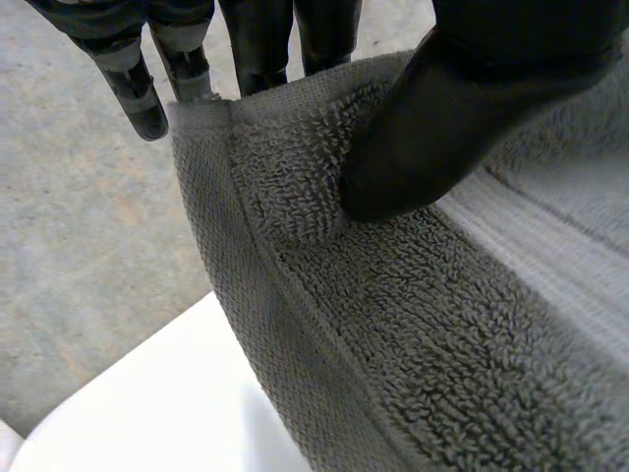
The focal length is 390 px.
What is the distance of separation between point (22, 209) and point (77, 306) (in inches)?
5.14

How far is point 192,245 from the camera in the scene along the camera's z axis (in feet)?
1.734

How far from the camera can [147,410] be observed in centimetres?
31.6

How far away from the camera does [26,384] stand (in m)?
0.468

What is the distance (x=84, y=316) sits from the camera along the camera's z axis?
1.589ft

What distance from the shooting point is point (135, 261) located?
500 mm

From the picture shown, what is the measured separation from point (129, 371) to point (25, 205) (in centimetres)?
22.9

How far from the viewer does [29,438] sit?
0.443 metres

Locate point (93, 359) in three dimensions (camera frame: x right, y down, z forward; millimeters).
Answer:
(-286, 155, 495)

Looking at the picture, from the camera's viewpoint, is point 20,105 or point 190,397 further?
point 20,105

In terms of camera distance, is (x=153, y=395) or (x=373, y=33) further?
(x=373, y=33)

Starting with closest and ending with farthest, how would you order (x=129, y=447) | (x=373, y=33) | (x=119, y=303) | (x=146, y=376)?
1. (x=129, y=447)
2. (x=146, y=376)
3. (x=119, y=303)
4. (x=373, y=33)

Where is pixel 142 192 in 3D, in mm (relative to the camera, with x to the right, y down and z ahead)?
(-222, -61, 494)

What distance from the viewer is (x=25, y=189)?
1.458 ft

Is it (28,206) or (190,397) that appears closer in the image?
(190,397)

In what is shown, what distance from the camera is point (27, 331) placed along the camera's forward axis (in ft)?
1.516

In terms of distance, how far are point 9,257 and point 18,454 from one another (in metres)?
0.221

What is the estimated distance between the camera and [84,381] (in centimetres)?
49.3

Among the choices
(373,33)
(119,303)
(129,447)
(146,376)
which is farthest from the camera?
(373,33)

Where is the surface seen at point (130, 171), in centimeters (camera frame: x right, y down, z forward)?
(-23.4, -8.6, 48.6)

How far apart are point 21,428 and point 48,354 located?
0.302 feet

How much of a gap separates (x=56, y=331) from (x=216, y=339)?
0.809 feet

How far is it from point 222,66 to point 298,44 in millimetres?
117
